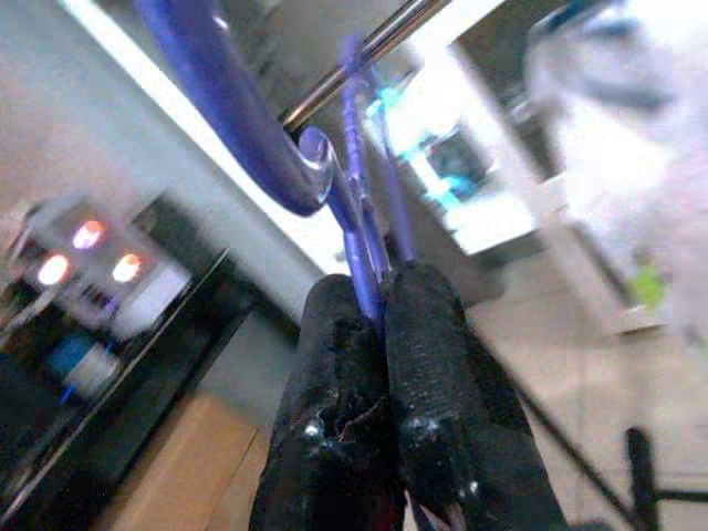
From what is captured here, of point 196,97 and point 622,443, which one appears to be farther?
point 622,443

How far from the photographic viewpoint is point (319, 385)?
0.204ft

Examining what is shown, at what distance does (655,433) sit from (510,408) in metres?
1.028

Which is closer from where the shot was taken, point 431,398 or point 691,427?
point 431,398

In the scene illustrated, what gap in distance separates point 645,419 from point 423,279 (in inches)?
40.71

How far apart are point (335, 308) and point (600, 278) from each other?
99.3 centimetres

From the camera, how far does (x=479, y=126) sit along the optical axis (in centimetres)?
87.0

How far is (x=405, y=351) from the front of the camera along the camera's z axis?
6.6 cm

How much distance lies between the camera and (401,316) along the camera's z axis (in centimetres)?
7.1

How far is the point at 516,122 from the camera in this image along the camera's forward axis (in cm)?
84.9

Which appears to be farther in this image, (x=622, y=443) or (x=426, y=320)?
(x=622, y=443)

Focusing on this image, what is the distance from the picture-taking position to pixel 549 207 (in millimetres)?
902

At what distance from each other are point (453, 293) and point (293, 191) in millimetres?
38

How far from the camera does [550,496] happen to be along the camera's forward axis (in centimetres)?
5.8

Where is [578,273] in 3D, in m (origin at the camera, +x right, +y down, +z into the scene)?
(0.466, 0.029, 0.943)

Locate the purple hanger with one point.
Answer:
(238, 105)

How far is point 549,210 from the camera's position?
2.967ft

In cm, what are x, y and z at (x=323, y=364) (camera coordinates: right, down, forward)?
(-0.5, 1.5, 6.5)
